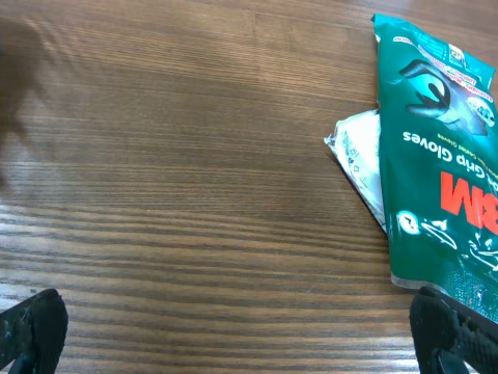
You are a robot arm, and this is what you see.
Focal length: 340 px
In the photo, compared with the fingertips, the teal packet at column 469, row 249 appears higher.
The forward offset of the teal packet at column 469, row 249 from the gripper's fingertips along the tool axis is 98 millimetres.
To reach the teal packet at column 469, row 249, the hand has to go right.
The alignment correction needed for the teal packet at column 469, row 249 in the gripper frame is 142 millimetres to the right and 53 millimetres down.
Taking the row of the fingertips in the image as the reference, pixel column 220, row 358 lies below it.
